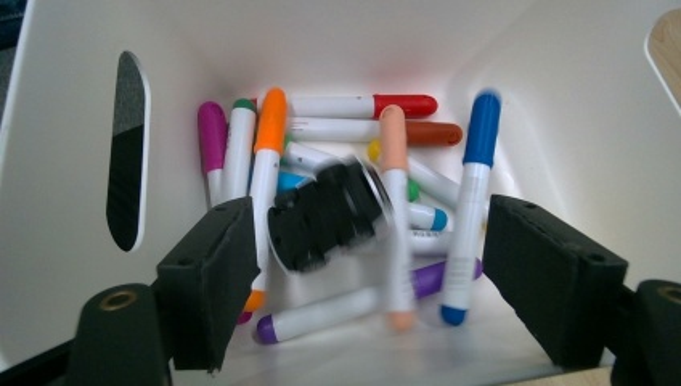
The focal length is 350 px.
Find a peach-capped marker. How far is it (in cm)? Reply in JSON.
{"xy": [394, 132], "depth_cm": 21.3}
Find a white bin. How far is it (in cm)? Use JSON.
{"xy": [587, 160], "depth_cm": 21.4}
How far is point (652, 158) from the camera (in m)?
0.18
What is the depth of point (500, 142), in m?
0.25
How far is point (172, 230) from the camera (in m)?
0.16
